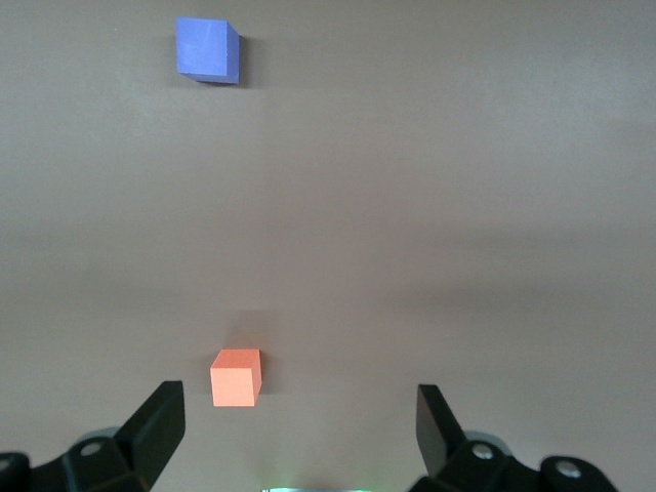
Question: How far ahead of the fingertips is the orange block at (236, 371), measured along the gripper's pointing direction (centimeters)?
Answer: 38.8cm

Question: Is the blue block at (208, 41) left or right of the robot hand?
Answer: left

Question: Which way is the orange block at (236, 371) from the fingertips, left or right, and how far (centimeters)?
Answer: 12.1cm to the left

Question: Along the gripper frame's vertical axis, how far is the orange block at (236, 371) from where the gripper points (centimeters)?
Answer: 16.4cm down

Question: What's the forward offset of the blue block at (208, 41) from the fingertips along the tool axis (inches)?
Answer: 12.9in

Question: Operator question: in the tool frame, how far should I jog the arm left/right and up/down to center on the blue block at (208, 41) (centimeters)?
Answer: 12.8cm to the left / 26.4cm up

